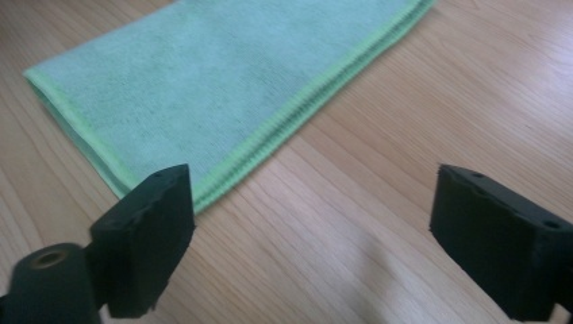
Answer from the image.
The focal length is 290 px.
1. what is distance of the surface at x=381, y=56 to the camera
7.4 inches or so.
2. Depth to the cloth at x=223, y=88, please.
It's roughly 6.5 inches from the lens.
3. distance camera the surface at x=70, y=176
It's about 5.7 inches away.
4. Report the depth value at the surface at x=235, y=64.
I'd say 6.9 inches.
